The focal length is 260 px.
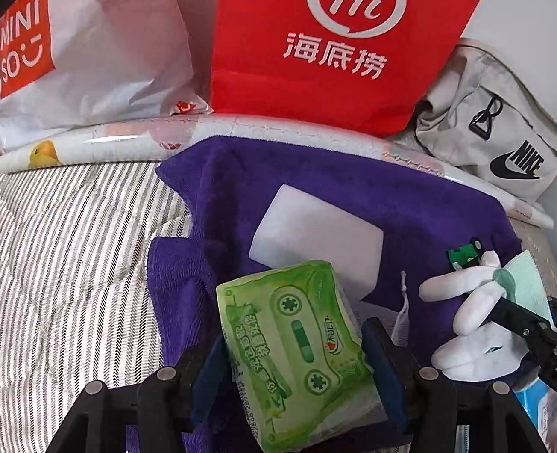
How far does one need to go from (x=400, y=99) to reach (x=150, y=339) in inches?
12.34

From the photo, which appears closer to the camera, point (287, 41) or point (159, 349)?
point (159, 349)

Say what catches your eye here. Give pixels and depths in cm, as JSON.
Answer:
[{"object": "purple towel", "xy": [408, 197], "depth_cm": 22.6}, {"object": "grey Nike bag", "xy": [493, 137], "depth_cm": 23.6}, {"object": "red paper bag", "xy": [335, 43], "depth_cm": 19.3}, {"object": "white glove", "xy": [472, 313], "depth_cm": 11.8}, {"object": "rolled printed sheet", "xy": [130, 146], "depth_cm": 18.6}, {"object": "white foam block", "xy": [318, 227], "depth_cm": 16.3}]

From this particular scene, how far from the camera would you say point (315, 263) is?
0.12m

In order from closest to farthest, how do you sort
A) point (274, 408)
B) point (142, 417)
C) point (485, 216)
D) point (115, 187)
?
point (142, 417) → point (274, 408) → point (115, 187) → point (485, 216)

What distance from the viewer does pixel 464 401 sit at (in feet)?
0.17

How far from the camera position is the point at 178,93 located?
0.736 feet

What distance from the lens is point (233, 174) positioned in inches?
7.12

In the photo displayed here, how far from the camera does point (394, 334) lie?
0.16m

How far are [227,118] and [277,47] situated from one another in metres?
0.08

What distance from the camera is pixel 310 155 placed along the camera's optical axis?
0.20 metres

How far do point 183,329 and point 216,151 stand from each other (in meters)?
0.12

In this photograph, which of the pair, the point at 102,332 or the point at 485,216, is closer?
the point at 102,332

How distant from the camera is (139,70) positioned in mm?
171

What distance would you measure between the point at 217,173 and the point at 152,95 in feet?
0.38

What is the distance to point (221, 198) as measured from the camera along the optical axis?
0.544 feet

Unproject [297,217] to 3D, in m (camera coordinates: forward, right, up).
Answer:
(0.163, 0.011, 0.005)

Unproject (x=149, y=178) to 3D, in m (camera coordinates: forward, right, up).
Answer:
(0.204, -0.110, 0.043)
